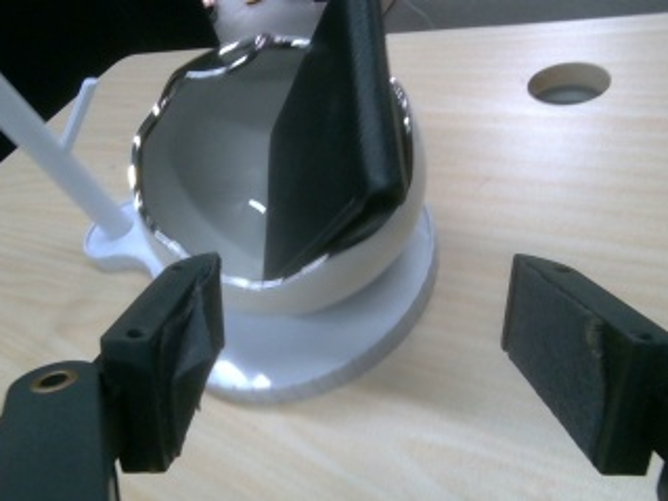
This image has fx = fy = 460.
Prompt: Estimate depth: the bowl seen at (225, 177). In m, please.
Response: About 0.235 metres

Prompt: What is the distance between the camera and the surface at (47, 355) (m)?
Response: About 0.287 metres

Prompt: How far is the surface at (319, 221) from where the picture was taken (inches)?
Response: About 6.4 inches

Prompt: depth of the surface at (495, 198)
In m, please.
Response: About 0.268 metres

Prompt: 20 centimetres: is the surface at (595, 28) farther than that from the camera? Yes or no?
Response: Yes

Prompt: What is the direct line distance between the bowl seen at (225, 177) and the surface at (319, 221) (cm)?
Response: About 9.3 centimetres

